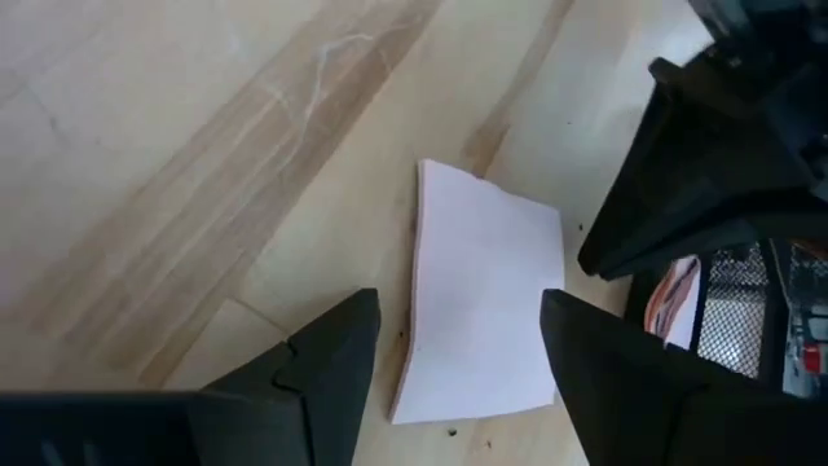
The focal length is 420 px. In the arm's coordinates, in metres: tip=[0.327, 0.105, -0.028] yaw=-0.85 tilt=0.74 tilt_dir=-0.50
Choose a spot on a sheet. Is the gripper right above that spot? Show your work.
Sheet: at (485, 298)
Going straight down, the gripper lands at: (431, 297)
Offset right in the picture ≈ 0.021 m
Offset up in the picture ≈ -0.004 m
Picture right, in the arm's axes = (cos(yaw), sin(yaw)) = (cos(-0.85), sin(-0.85)) = (0.660, -0.751)
Picture up, in the arm's axes = (-sin(yaw), cos(yaw)) = (0.751, 0.660)
Move = offset right · picture right + offset up · picture up = 0.021 · (0.660, -0.751) + (-0.004) · (0.751, 0.660) = (0.011, -0.018) m
Target = tip + move = (0.327, 0.105) + (0.011, -0.018) = (0.338, 0.087) m
Distance to move = √(0.011² + (-0.018)²) = 0.021 m
Lined up (within 0.02 m)? 0.021 ≥ 0.02, so no
